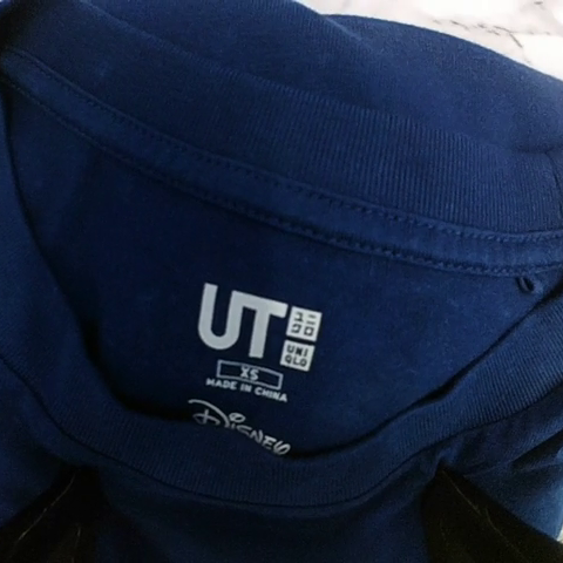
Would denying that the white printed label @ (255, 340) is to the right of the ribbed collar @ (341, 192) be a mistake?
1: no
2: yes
1: no
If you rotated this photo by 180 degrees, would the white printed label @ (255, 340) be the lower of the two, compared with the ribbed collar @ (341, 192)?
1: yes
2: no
2: no
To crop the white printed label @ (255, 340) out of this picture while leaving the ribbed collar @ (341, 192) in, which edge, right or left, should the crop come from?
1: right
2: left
2: left
